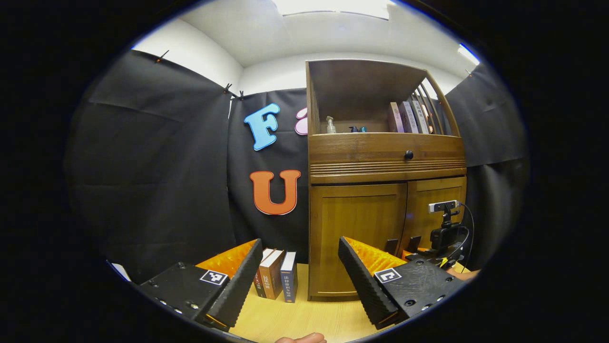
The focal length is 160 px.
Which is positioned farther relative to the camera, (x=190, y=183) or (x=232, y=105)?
(x=232, y=105)

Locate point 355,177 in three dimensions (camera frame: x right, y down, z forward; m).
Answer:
(0.134, 0.016, 0.372)

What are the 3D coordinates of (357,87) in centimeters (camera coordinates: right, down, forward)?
(28.4, -50.1, 63.9)

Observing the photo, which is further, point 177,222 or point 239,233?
point 239,233

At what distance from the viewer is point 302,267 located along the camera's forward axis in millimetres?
741

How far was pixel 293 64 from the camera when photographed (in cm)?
136.0

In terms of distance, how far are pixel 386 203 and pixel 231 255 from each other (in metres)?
0.384

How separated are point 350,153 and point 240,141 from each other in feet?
2.482

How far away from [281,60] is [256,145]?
147.3 cm

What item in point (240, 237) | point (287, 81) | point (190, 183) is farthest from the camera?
point (287, 81)

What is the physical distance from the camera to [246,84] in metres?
1.429

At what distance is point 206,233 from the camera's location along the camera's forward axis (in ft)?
2.098

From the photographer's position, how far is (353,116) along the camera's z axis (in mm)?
787

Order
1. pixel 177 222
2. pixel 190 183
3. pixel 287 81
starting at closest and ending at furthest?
pixel 177 222 → pixel 190 183 → pixel 287 81

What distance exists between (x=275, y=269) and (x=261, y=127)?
2.890 ft

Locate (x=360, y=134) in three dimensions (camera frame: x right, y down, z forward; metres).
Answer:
(0.157, -0.118, 0.384)

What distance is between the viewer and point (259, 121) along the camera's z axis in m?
0.921

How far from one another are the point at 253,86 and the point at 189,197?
1.483 metres

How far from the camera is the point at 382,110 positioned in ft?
2.494

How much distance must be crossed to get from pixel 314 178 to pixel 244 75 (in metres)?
1.930

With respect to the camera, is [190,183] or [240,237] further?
[240,237]

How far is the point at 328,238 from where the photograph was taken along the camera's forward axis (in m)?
0.382

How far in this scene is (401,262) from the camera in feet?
0.251
